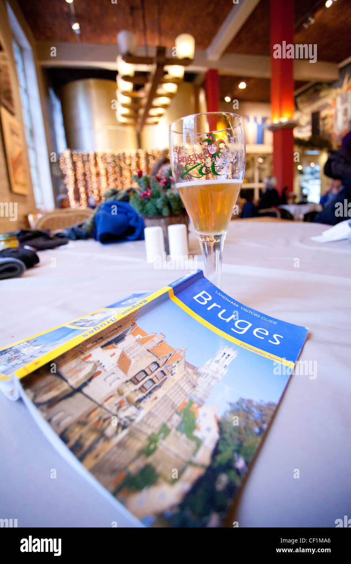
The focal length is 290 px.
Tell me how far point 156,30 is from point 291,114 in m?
2.70

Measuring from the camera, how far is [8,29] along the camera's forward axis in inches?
136

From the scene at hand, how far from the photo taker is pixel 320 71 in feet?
20.7

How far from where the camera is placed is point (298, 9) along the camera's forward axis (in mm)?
4664

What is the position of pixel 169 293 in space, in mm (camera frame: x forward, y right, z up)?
(289, -6, -12)

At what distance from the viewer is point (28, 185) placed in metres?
3.96

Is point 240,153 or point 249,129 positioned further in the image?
point 249,129

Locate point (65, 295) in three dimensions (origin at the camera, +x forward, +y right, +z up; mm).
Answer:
(500, -189, -23)

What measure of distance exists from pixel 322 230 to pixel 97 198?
6.36m

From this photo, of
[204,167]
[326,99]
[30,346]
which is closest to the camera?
[30,346]

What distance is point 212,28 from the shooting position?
16.1ft

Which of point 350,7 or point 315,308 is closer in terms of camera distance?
point 315,308

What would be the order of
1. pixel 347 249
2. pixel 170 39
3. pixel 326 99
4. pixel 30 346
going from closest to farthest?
pixel 30 346 < pixel 347 249 < pixel 170 39 < pixel 326 99

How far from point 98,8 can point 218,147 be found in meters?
5.64

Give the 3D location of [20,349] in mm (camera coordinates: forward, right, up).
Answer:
(264, -140, -61)

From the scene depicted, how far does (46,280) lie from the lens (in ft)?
2.05

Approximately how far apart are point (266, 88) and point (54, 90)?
4.94m

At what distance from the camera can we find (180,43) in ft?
11.0

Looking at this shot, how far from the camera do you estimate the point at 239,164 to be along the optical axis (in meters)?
0.37

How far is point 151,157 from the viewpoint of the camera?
682 cm

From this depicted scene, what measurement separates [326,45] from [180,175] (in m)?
7.49

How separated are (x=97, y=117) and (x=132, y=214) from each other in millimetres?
6261

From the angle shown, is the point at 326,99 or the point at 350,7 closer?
the point at 350,7
